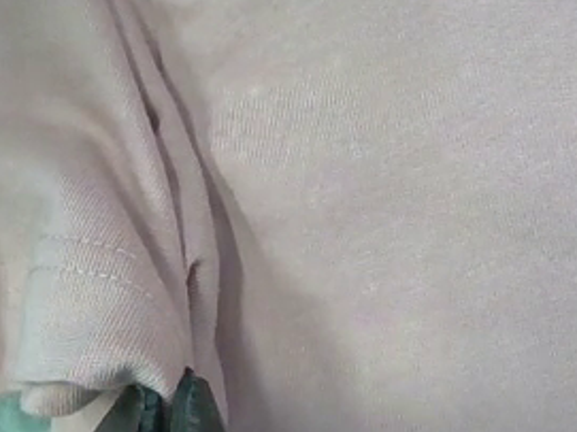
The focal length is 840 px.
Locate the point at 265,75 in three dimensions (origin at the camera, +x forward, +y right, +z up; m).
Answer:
(0.169, -0.005, 0.027)

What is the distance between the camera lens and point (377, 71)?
0.159 meters

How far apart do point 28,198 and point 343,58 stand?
0.065m

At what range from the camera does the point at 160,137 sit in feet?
0.551

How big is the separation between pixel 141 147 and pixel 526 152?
0.070 metres

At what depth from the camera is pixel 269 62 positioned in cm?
16.8

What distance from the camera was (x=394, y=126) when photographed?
15.8 cm

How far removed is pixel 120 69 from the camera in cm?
16.6

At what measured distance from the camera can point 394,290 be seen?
0.158 m

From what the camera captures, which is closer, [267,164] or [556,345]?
[556,345]

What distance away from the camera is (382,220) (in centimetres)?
15.9

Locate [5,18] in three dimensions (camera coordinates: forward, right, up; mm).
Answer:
(170, -58, 41)

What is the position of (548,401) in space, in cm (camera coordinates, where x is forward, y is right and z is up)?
(14.7, 4.5, -3.2)

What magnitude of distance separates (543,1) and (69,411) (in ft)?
0.362

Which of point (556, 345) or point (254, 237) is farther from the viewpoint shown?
point (254, 237)

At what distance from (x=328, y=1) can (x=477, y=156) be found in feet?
0.134

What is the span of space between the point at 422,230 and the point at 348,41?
3.8cm

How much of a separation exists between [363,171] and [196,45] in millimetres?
45

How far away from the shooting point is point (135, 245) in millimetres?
152

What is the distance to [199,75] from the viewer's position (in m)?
0.175
